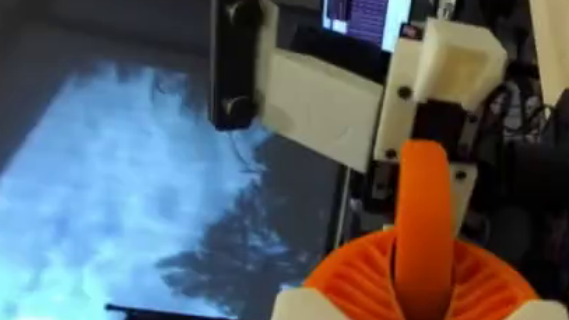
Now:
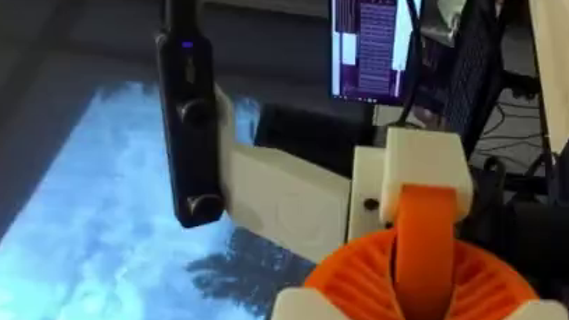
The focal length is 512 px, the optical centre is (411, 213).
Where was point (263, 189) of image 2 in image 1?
[300, 91]
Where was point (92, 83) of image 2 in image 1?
[71, 60]
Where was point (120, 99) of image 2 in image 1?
[102, 78]
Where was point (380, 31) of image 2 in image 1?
[371, 21]
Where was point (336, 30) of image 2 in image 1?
[327, 14]
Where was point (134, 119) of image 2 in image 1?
[110, 102]
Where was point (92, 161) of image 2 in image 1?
[71, 138]
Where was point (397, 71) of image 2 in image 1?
hidden
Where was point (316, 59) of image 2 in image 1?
hidden
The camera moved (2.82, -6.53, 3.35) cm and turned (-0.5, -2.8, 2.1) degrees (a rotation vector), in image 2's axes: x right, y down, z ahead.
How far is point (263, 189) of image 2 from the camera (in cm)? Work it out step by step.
Same point in image 1: (300, 91)
Lens distortion: small
Without the rotation = (300, 91) rotated by (0.5, 2.8, -2.1) degrees = (321, 91)
Parallax in y = 91 - 189 = -98 px
Pixels from centre = 91 - 213 = -122 px
Depth = (focal length * move down - pixels from centre * move ahead) / parallax = (512 * (-6.53) - (-122) * 3.35) / (-98) = (-3343.36 - (-408.7)) / (-98) = -2934.66 / (-98) = 29.9 cm
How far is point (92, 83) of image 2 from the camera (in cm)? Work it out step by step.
Same point in image 1: (71, 60)
Lens distortion: small
Without the rotation = (71, 60) rotated by (0.5, 2.8, -2.1) degrees = (100, 72)
Parallax in y = 72 - 83 = -11 px
Pixels from centre = 72 - 213 = -141 px
Depth = (focal length * move down - pixels from centre * move ahead) / parallax = (512 * (-6.53) - (-141) * 3.35) / (-11) = (-3343.36 - (-472.35)) / (-11) = -2871.01 / (-11) = 261.0 cm
